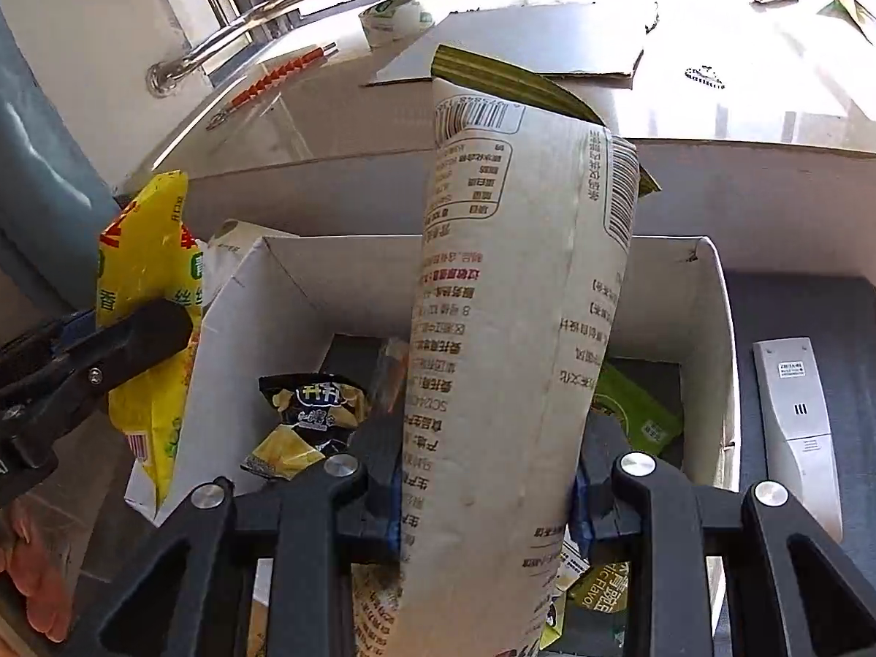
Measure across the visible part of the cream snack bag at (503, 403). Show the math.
Actual size: about 3.5 cm
Endpoints: (406, 388), (586, 416)
Size in the image = sqrt((586 - 406)^2 + (416 - 388)^2) = 182 px
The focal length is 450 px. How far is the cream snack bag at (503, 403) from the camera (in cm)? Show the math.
Distance = focal length * actual size / size in the image = 450 * 3.5 / 182 = 8.7 cm
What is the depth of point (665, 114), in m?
0.275
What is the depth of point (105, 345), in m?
0.095
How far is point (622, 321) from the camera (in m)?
0.258
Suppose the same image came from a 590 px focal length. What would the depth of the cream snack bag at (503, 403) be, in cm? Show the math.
Distance = focal length * actual size / size in the image = 590 * 3.5 / 182 = 11.3 cm
